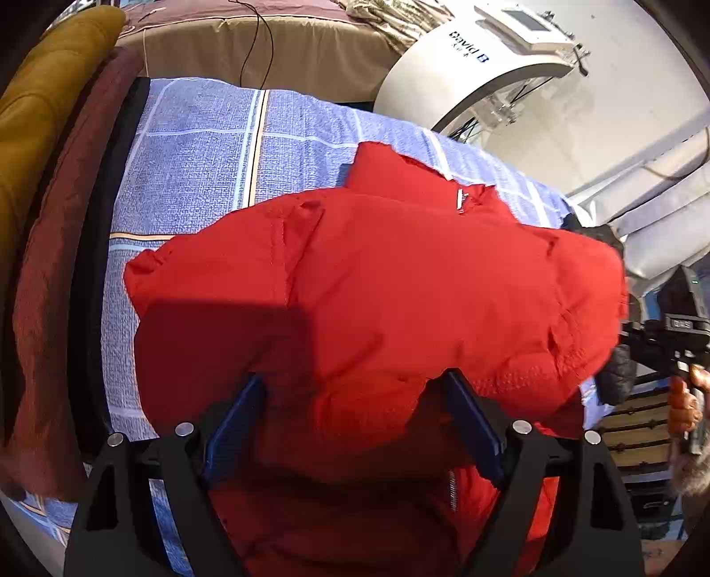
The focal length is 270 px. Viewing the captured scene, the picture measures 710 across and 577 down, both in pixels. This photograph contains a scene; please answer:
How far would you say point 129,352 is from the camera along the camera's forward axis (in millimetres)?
170

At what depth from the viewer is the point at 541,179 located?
3.220ft

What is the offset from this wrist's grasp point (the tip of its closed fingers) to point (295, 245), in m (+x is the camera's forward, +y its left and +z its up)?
(0.019, 0.033, 0.064)

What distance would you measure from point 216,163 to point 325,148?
0.460 feet

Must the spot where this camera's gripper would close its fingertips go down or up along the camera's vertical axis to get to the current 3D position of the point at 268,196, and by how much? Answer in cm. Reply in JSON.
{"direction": "up", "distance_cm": 14.1}

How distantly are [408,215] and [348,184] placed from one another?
0.13 meters

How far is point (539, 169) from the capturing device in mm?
967

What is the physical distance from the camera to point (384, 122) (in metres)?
0.38

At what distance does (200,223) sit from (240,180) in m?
0.07

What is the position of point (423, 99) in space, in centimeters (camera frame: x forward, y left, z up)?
(77.7, -25.1, 72.1)

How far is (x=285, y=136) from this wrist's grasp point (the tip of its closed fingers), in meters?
0.30

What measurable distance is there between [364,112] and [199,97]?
0.863 feet

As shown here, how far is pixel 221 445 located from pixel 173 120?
379mm

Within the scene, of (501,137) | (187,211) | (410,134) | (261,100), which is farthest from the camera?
(501,137)

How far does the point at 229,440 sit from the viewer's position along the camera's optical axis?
0.246 ft

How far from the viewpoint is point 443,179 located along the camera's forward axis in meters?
0.29

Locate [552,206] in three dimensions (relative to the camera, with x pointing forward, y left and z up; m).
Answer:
(0.561, -0.532, 0.246)

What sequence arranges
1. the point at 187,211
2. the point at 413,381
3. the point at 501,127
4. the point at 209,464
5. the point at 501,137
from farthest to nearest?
1. the point at 501,137
2. the point at 501,127
3. the point at 187,211
4. the point at 413,381
5. the point at 209,464

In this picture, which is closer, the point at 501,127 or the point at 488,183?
the point at 488,183

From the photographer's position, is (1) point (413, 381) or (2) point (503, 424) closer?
(2) point (503, 424)

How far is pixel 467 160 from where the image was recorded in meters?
0.44

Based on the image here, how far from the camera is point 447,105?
2.362 ft

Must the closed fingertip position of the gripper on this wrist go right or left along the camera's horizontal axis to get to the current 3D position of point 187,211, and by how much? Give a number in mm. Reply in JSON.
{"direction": "left", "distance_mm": 167}

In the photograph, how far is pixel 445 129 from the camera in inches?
34.62

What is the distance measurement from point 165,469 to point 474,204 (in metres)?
0.37

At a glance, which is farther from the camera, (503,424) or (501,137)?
(501,137)

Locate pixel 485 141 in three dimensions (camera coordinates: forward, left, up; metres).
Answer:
(1.150, -0.694, 0.825)
